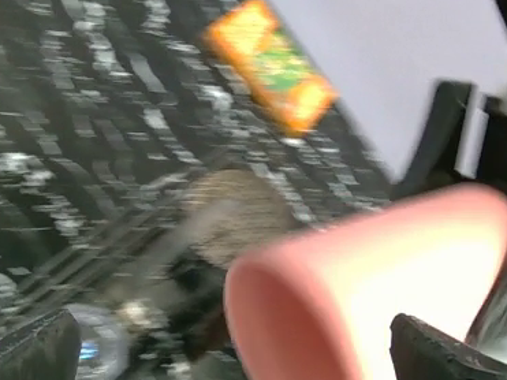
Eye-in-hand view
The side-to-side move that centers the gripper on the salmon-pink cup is 2.7 centimeters to the right.
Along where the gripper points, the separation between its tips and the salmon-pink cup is 3.2 centimeters.
